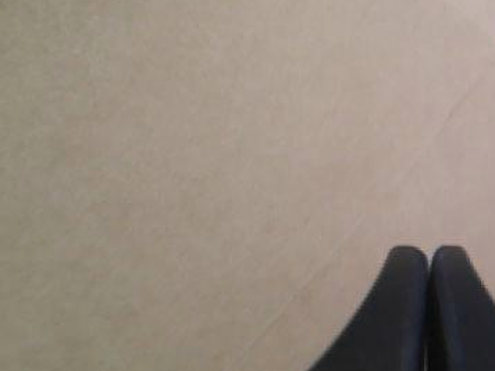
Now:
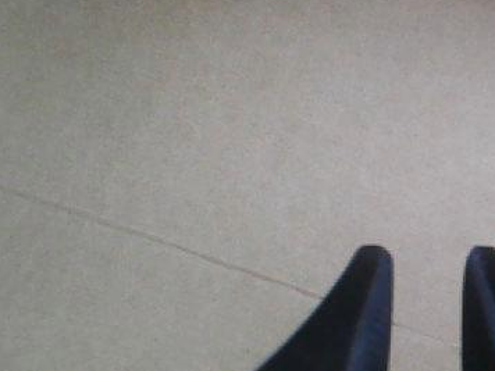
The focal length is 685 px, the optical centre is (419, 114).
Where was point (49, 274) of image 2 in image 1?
out of view
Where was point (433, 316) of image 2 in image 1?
hidden
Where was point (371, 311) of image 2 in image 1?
on the gripper
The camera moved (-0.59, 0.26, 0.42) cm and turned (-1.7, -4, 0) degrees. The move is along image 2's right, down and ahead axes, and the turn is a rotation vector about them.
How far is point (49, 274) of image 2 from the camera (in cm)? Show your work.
In image 1: out of view, so can't triangulate
Depth by eye ~ 27.3 cm
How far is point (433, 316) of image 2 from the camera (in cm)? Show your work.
In image 1: hidden, so can't triangulate
Depth by eye ~ 26.0 cm
